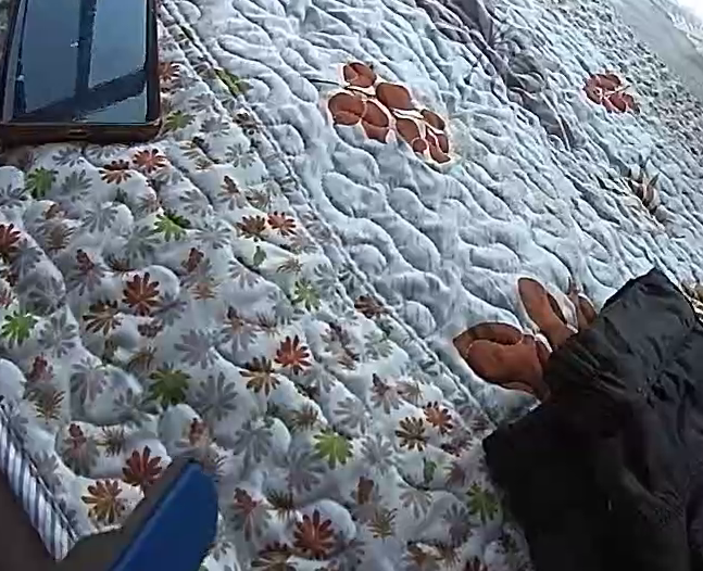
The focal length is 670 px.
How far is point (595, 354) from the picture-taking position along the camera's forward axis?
240 mm

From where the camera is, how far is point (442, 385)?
10.37 inches

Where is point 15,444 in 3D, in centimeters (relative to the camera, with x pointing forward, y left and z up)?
(19.2, 11.0, -5.0)

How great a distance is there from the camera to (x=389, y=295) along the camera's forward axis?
283 millimetres

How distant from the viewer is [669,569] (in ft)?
0.641

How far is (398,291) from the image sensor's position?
0.936ft

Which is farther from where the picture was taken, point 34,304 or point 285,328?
point 285,328

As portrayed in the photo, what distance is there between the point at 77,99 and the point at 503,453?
0.226 m

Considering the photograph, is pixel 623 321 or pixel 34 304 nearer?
pixel 34 304

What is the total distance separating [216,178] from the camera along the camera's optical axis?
27.0cm

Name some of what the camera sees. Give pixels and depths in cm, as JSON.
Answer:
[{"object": "dark phone", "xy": [84, 25], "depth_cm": 28.4}, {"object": "pants", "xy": [632, 438], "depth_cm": 21.8}]

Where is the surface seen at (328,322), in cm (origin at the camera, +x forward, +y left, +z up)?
(25.9, 0.9, -1.4)

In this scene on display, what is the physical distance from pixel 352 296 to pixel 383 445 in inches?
2.72

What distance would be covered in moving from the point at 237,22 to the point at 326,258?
0.154 m

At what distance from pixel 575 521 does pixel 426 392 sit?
7.5 cm

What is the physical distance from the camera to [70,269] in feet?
0.750

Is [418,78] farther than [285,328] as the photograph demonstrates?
Yes

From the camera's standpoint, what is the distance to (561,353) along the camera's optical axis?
24.2cm
